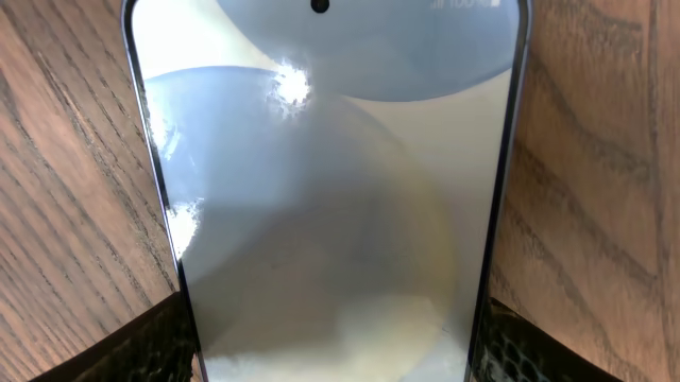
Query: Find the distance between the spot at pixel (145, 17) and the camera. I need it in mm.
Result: 63 mm or so.
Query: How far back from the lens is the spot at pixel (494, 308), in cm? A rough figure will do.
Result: 8 cm from the camera.
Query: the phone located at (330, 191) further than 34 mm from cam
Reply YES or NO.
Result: YES
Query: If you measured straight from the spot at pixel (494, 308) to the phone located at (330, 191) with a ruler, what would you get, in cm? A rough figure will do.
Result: They're about 5 cm apart.
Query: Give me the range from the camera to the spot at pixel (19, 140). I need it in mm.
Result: Close to 83 mm.
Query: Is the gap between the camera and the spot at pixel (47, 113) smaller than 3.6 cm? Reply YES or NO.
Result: NO
